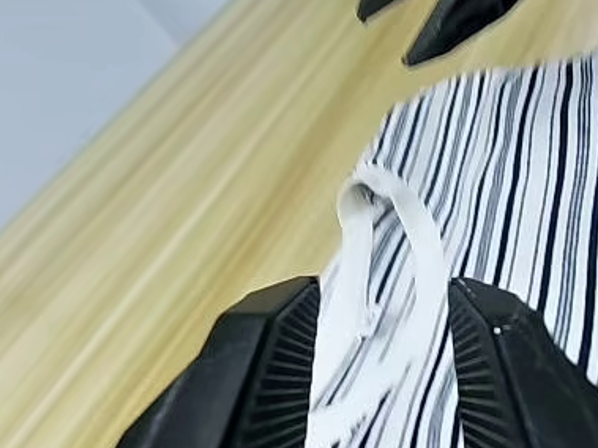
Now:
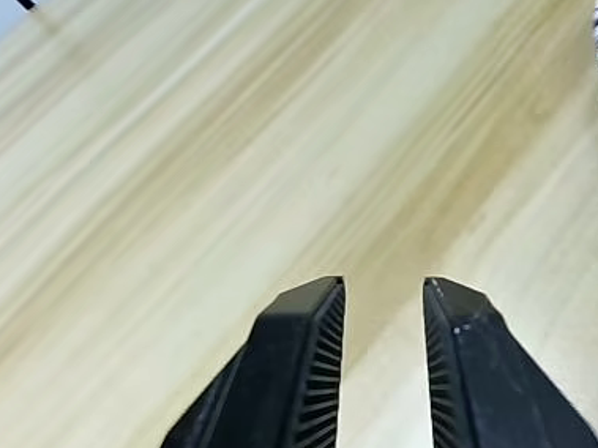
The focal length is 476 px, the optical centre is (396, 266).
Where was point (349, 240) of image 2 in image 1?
out of view
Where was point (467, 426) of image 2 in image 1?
on the gripper
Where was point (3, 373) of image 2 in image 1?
out of view
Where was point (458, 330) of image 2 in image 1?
on the gripper
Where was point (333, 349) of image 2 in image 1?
on the gripper
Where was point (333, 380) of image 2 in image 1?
on the gripper
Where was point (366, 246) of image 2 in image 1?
out of view
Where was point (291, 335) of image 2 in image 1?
on the gripper
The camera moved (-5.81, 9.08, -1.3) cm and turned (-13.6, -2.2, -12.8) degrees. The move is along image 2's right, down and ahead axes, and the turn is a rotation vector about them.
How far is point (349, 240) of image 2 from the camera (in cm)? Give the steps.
Same point in image 1: out of view, so can't triangulate
Depth by eye: about 20.9 cm
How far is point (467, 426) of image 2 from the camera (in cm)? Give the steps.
Same point in image 1: it moves with the camera, so can't triangulate
Depth by eye: about 5.8 cm
